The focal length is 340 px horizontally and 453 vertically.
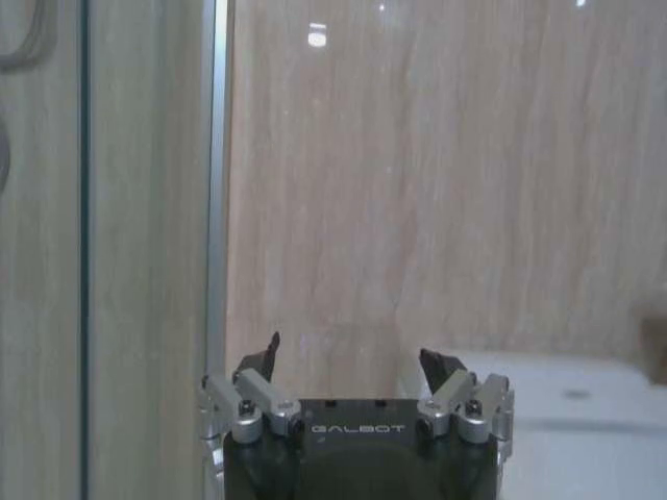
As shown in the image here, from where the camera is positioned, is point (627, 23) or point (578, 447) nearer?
point (578, 447)

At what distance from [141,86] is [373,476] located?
0.643 metres

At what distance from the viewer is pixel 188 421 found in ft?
2.014

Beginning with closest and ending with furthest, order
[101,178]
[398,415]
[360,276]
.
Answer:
[398,415] → [101,178] → [360,276]

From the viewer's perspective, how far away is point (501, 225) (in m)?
0.721

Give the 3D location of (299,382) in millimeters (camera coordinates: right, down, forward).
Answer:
(-72, 184, 682)

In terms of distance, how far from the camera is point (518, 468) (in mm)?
385

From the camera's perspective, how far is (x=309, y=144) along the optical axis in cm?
67.6

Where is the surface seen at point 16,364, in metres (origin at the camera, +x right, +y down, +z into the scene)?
(-0.615, 0.147, 0.652)

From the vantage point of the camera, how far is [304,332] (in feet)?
2.236

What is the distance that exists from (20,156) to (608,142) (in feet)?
3.931

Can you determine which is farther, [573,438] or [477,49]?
[477,49]

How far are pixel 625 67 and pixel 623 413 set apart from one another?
60.3cm

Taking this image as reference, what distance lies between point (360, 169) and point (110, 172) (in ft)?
1.459

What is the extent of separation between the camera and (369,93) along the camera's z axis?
684 mm

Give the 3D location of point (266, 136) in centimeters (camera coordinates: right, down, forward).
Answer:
(-13.7, -18.4, 66.8)

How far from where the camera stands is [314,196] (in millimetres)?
680

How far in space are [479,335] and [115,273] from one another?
71.2cm

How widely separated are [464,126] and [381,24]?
0.232 m

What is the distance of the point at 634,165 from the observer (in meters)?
0.736

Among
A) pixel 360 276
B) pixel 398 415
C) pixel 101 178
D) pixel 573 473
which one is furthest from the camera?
pixel 360 276

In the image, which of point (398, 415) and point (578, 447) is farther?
point (578, 447)

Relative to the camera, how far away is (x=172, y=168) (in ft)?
1.901
